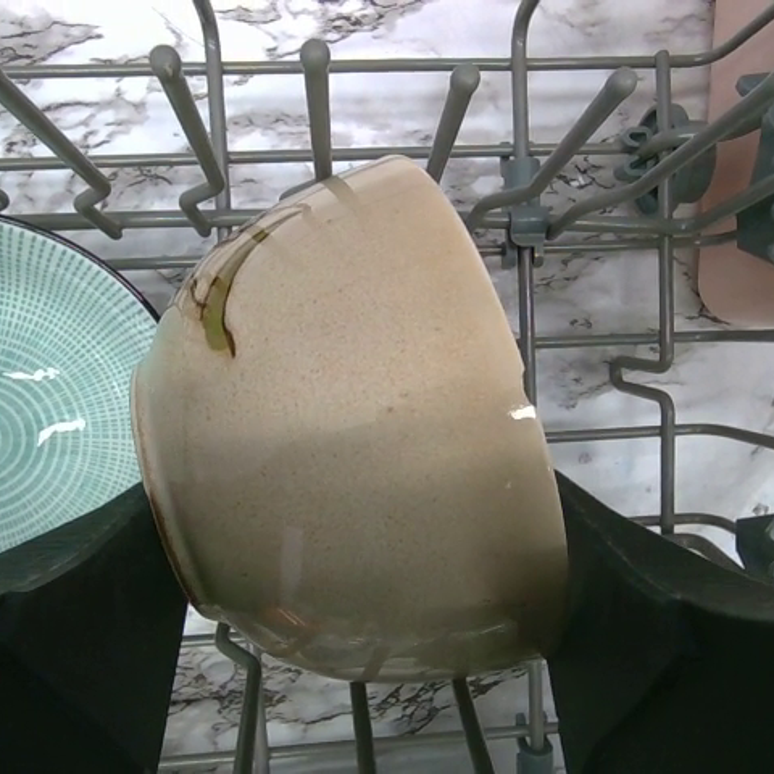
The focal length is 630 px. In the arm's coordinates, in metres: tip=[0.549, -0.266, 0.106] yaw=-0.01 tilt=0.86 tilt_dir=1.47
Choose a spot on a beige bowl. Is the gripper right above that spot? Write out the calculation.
Beige bowl: pixel (344, 455)
Going straight down, the gripper lands at: (365, 474)
Error right in the picture: about -0.006 m
Error up in the picture: about 0.010 m
Picture right, in the arm's axes = (cos(yaw), sin(yaw)) = (cos(-0.01), sin(-0.01)) = (1.000, -0.010)
Picture up, in the arm's axes = (-sin(yaw), cos(yaw)) = (0.010, 1.000)
Move = error right * picture right + error up * picture up = -0.006 * (1.000, -0.010) + 0.010 * (0.010, 1.000) = (-0.006, 0.010) m
Goal = tip + move = (0.549, -0.266) + (-0.006, 0.010) = (0.543, -0.256) m
Length of the move = sqrt((-0.006)^2 + 0.010^2) = 0.012 m
Lined up (within 0.02 m)? 0.012 < 0.02, so yes
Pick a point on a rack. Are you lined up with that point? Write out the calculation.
Rack: pixel (669, 144)
Going straight down, the gripper lands at: (365, 474)
Error right in the picture: about 0.094 m
Error up in the picture: about 0.094 m
Picture right, in the arm's axes = (cos(yaw), sin(yaw)) = (cos(-0.01), sin(-0.01)) = (1.000, -0.010)
Picture up, in the arm's axes = (-sin(yaw), cos(yaw)) = (0.010, 1.000)
Move = error right * picture right + error up * picture up = 0.094 * (1.000, -0.010) + 0.094 * (0.010, 1.000) = (0.095, 0.093) m
Goal = tip + move = (0.549, -0.266) + (0.095, 0.093) = (0.644, -0.173) m
Length of the move = sqrt(0.095^2 + 0.093^2) = 0.133 m
Lined up (within 0.02 m)? 0.133 >= 0.02, so no
